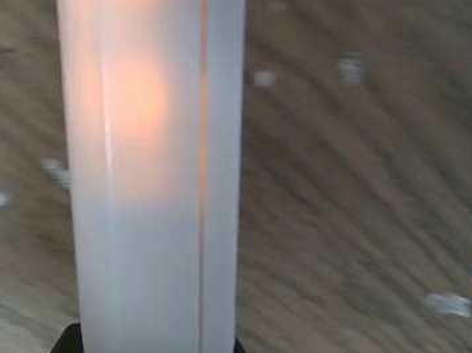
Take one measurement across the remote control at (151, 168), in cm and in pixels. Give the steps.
True span ≈ 1.7 cm
Opposite edges: (71, 168), (239, 168)
Span in pixels = 239 - 71 = 168 px
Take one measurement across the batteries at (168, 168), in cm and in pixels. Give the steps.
True span ≈ 1.7 cm
Opposite edges: (71, 168), (239, 168)
Span in pixels = 239 - 71 = 168 px
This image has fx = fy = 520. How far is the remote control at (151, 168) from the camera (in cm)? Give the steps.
Distance from the camera = focal length * true span / span in pixels = 520 * 1.7 / 168 = 5.3 cm
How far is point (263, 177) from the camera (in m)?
0.13
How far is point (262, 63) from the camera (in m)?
0.12
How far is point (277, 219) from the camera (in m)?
0.13
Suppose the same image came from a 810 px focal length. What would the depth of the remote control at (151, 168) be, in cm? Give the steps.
Distance from the camera = focal length * true span / span in pixels = 810 * 1.7 / 168 = 8.2 cm
